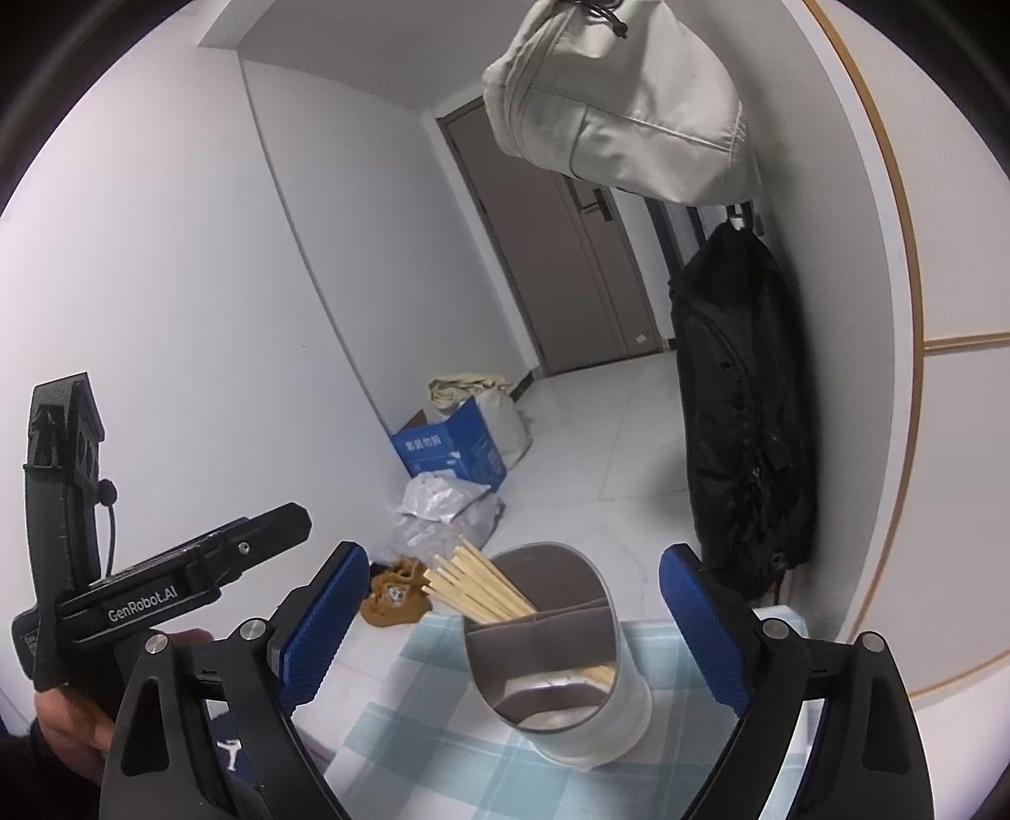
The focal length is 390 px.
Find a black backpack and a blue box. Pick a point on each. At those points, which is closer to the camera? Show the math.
Black backpack: at (742, 351), depth ≈ 30.1 cm
Blue box: at (461, 445), depth ≈ 141.8 cm
Comparison: 30.1 < 141.8
Closer: black backpack
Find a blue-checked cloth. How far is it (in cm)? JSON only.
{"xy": [426, 750], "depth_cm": 29.2}
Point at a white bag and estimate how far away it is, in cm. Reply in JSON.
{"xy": [643, 115], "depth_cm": 21.3}
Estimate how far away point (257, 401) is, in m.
1.00
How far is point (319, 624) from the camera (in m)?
0.07
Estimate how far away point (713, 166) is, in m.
0.20
